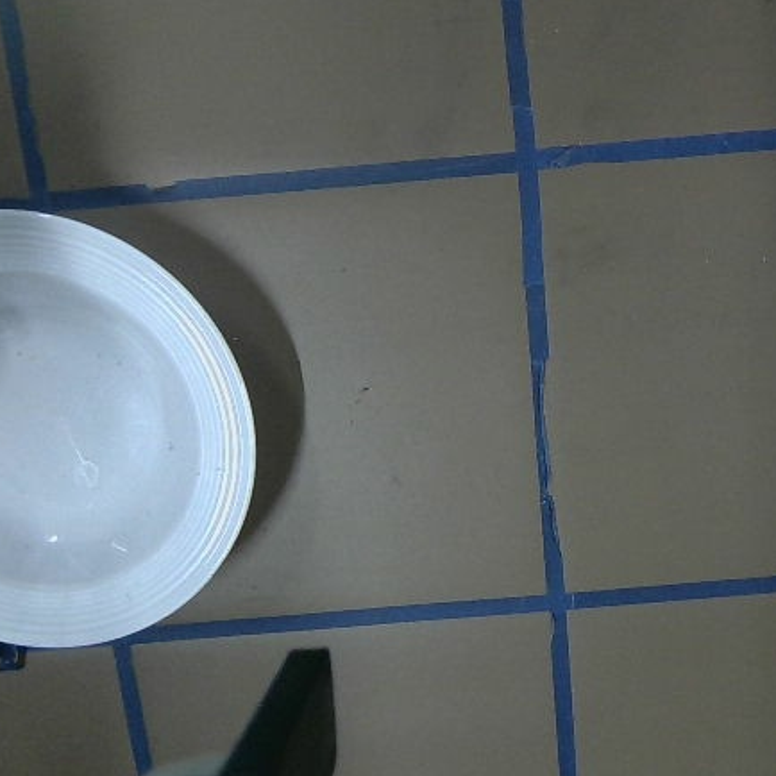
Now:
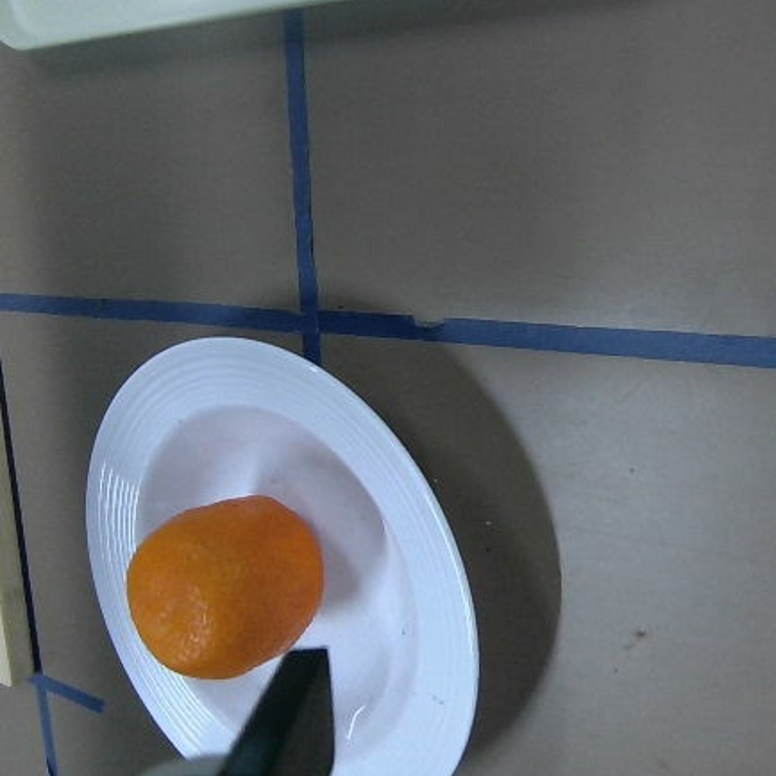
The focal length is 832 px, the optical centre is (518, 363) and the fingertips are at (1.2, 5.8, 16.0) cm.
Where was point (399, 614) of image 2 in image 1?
[163, 433]
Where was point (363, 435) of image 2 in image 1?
[126, 269]
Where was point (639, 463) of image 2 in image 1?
[347, 264]
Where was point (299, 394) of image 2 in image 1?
[60, 248]
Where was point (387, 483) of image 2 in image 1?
[155, 307]
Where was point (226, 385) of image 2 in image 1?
out of view
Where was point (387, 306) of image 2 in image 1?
[120, 179]
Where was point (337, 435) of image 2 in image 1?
[102, 276]
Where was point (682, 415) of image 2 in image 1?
[371, 224]
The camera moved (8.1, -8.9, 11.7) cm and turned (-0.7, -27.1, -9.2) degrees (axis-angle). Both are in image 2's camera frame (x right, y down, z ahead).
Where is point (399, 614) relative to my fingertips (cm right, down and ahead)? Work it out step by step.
Same point in image 1: (163, 433)
Lens distortion: small
Corrected for the turn = (163, 433) rotated by (0.7, 27.1, 9.2) degrees = (569, 395)
Disparity in y = 395 - 614 = -219 px
Pixels from centre = 395 - 363 = 32 px
Depth = (focal length × move down - pixels from centre × move ahead) / disparity = (832 × (-8.9) - 32 × 11.7) / (-219) = (-7404.8 - 374.4) / (-219) = -7779.2 / (-219) = 35.5 cm
Right of the camera = (x - centre x) × depth / focal length = (399 - 518) × 35.5 / 832 = -5.1 cm
Down from the camera = (y - centre y) × depth / focal length = (614 - 363) × 35.5 / 832 = 10.7 cm
Offset = (right, down, depth) - fingertips = (-5.1, 10.7, 35.5) - (1.2, 5.8, 16.0) = (-6.3, 4.9, 19.5) cm
Between the fingers? no
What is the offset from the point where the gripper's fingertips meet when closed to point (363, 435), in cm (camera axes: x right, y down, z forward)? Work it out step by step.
Same point in image 1: (126, 269)
Lens distortion: small
Corrected for the turn = (126, 269) rotated by (0.7, 27.1, 9.2) degrees = (562, 242)
Disparity in x = 562 - 363 = 199 px
Pixels from centre = 562 - 518 = 44 px
Depth = (focal length × move right - pixels from centre × move ahead) / disparity = (832 × 8.1 - 44 × 11.7) / 199 = (6739.2 - 514.8) / 199 = 6224.4 / 199 = 31.3 cm
Right of the camera = (x - centre x) × depth / focal length = (363 - 518) × 31.3 / 832 = -5.8 cm
Down from the camera = (y - centre y) × depth / focal length = (435 - 363) × 31.3 / 832 = 2.7 cm
Offset = (right, down, depth) - fingertips = (-5.8, 2.7, 31.3) - (1.2, 5.8, 16.0) = (-7.0, -3.1, 15.3) cm
Between the fingers? no
